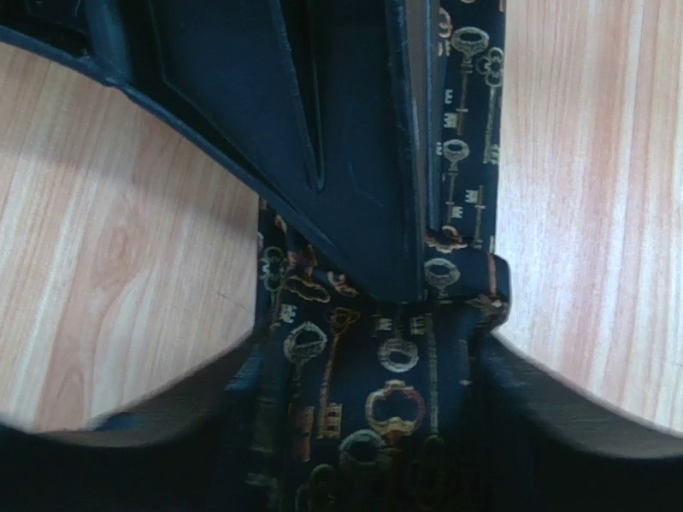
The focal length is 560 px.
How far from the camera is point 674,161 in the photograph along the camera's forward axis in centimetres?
16.6

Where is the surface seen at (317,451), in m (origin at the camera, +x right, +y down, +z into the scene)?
(-0.005, 0.039, 0.112)

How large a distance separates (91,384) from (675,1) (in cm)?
21.7

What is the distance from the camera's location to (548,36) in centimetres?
17.3

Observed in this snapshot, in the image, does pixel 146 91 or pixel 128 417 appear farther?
pixel 146 91

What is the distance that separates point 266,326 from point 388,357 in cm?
2.9

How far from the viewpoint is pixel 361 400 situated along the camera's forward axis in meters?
0.114

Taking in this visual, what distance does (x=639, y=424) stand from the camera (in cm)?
7.5

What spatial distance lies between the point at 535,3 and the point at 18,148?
0.166 meters

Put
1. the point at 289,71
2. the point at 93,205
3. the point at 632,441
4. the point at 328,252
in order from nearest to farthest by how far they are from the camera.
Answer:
the point at 632,441
the point at 289,71
the point at 328,252
the point at 93,205

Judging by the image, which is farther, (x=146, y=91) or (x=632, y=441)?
(x=146, y=91)

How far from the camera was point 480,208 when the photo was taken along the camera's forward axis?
15.5cm

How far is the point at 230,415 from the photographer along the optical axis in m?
0.084

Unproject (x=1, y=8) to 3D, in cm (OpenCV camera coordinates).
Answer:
(-6.9, -5.0, 11.7)

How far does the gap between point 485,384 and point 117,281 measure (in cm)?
11.2

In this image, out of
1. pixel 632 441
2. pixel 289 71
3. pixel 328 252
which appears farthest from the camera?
pixel 328 252

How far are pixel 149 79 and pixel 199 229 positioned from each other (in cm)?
5.6

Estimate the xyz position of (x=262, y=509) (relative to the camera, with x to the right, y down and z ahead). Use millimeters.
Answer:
(-15, 48, 105)

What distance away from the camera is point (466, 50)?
16.0cm

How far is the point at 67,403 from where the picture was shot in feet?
0.523

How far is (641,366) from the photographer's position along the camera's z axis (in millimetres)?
157

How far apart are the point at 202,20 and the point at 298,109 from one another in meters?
0.027

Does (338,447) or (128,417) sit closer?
(128,417)
